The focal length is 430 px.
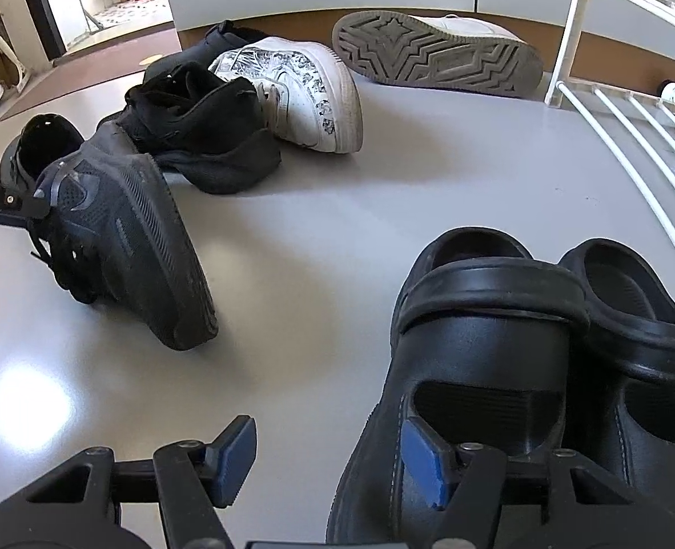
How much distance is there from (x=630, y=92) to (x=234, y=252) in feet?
1.97

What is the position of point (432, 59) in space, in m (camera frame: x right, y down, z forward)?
(0.130, -0.303, 0.527)

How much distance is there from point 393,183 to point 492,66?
0.878 feet

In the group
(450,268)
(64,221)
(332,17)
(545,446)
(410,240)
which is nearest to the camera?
(545,446)

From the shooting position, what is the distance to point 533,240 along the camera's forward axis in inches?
14.05

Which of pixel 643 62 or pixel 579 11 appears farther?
pixel 643 62

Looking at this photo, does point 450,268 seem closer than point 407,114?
Yes

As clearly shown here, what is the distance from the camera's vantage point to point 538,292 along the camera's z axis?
0.16 metres

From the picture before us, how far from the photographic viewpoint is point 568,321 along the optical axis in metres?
0.16

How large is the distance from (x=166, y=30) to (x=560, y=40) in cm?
101.3

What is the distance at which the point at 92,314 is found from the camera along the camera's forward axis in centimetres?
34.7

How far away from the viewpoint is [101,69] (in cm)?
87.3

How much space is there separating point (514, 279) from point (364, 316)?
16.4 cm

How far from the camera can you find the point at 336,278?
1.132ft

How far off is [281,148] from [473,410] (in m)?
0.39

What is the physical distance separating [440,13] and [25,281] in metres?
0.68

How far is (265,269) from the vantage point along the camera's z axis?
0.36m

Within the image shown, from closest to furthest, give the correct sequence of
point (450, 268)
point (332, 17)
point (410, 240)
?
point (450, 268) < point (410, 240) < point (332, 17)

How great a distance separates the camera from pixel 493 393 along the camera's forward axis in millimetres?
165

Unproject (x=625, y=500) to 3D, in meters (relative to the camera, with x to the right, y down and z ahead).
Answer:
(0.060, 0.044, 0.062)

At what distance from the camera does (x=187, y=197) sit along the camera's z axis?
43.5 centimetres

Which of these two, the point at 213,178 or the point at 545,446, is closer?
the point at 545,446

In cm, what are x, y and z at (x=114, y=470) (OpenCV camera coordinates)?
(-4.8, 4.1, 7.5)
